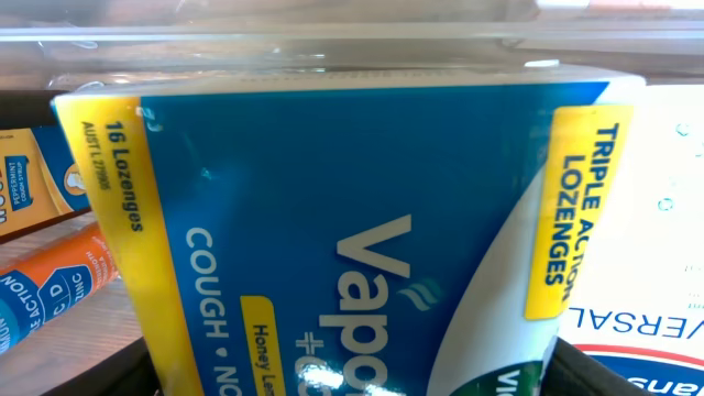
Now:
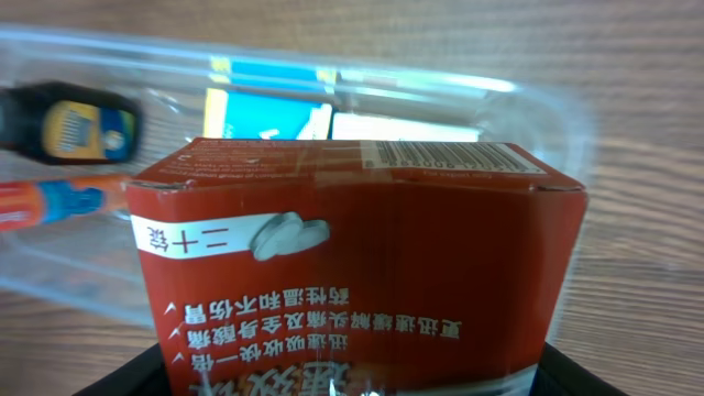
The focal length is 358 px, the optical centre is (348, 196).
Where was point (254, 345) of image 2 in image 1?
moved
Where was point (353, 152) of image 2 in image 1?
moved
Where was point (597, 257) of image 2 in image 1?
out of view
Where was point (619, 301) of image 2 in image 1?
out of view
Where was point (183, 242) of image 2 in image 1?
moved
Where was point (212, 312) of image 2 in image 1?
moved
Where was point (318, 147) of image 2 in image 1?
moved
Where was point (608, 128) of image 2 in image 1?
out of view
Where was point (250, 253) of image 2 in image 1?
moved
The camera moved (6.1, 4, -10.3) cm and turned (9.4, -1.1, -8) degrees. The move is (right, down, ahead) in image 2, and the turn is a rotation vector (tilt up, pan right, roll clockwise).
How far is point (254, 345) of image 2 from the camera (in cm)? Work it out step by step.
In image 1: it moved, so can't triangulate
Depth ≈ 6.0 cm
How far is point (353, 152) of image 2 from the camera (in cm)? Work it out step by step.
In image 1: it moved, so can't triangulate
Depth ≈ 7.0 cm
